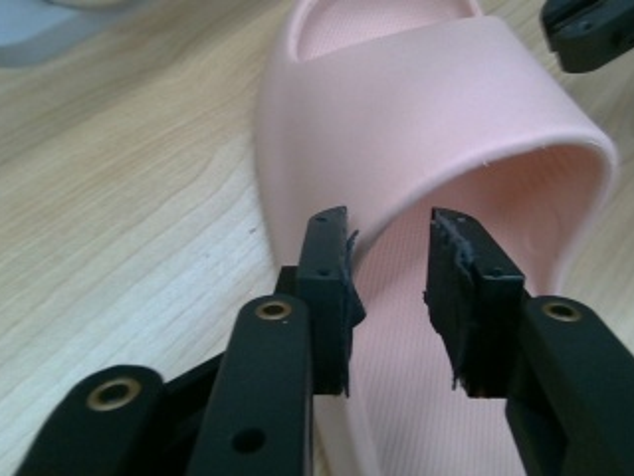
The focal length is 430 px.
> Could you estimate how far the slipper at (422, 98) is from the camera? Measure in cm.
12 cm
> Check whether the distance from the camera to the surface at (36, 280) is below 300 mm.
yep
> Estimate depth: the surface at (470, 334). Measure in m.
0.08 m
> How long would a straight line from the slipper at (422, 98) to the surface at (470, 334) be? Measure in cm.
7 cm
